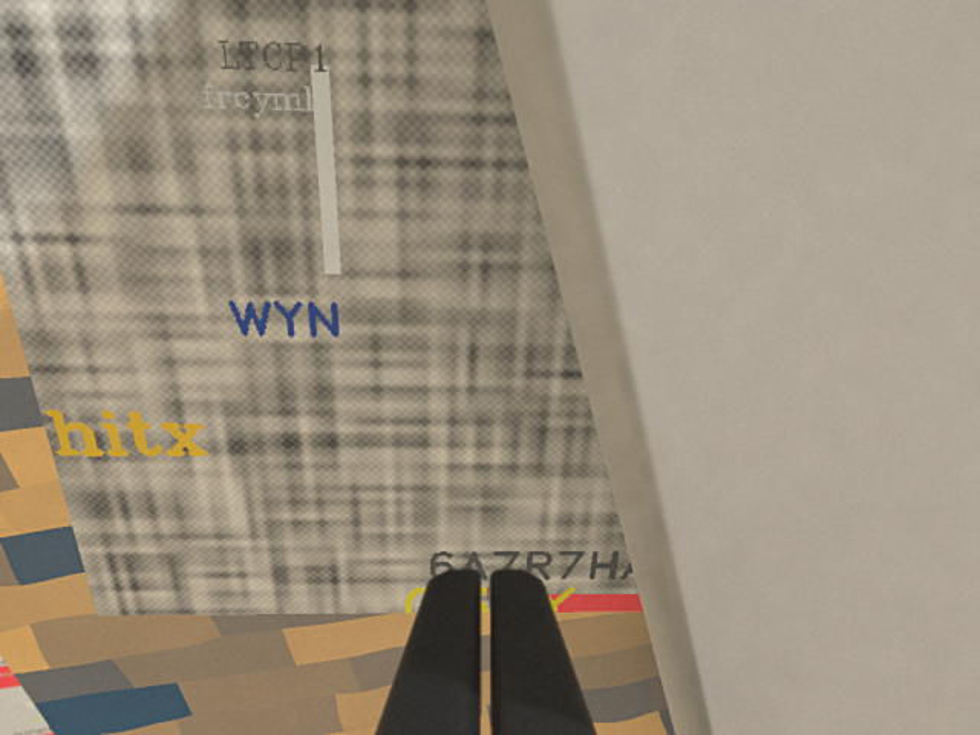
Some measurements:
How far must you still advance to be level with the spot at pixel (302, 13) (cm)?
6.2 cm
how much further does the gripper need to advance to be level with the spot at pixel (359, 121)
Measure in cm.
6.2 cm
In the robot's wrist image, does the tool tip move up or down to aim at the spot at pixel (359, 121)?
up
